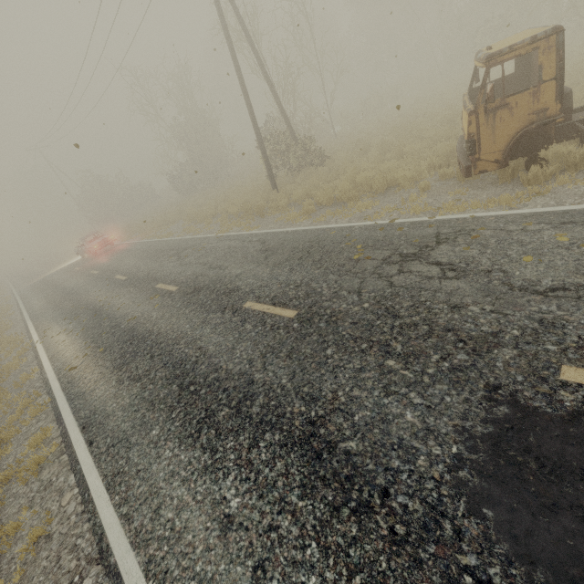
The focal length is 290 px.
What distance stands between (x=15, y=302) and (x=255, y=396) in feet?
80.5

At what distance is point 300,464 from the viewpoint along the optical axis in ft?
9.89

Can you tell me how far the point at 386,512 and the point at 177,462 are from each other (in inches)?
102

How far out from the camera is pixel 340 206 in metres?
9.81

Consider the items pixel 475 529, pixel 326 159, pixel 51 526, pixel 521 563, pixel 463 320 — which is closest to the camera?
pixel 521 563

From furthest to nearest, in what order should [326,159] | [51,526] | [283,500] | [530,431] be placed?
[326,159] → [51,526] → [283,500] → [530,431]

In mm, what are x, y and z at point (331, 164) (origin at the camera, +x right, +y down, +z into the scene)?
(1988, -6376, 14625)

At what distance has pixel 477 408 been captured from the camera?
9.04 ft

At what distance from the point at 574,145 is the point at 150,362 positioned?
950 cm

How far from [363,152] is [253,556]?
15385 mm

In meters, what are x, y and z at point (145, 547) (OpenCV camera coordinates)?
(-1.52, 2.65, 3.04)

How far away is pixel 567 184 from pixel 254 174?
2021 centimetres

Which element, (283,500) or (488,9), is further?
(488,9)

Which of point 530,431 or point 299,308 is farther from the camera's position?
point 299,308

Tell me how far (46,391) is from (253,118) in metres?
12.9

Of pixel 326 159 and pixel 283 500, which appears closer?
pixel 283 500

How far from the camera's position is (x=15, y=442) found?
595cm

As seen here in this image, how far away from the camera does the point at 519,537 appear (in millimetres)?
1998

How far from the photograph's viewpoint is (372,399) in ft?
10.7

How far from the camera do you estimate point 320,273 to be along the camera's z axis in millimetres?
6066

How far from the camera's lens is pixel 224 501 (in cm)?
305

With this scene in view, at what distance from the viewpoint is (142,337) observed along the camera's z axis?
6.98 m

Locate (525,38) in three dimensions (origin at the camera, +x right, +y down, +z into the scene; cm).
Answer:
(425, -461, 532)
